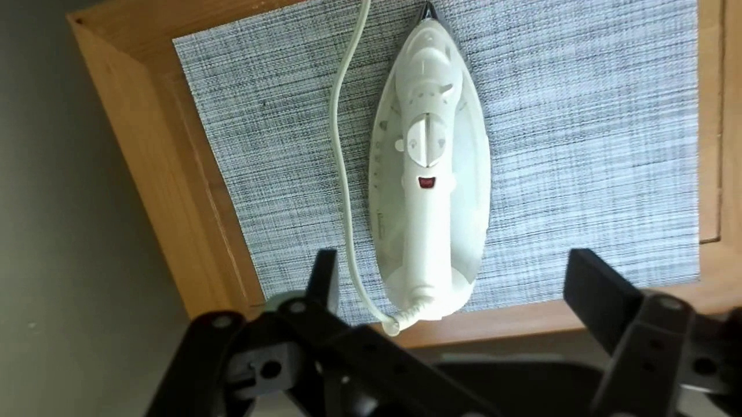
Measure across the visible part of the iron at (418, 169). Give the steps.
Real size ~ 10.9 cm
Endpoints: (368, 169), (491, 169)
Apparent size = 491 - 368 = 123 px
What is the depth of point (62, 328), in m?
0.575
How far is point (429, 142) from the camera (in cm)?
30.4
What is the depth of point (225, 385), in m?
0.094
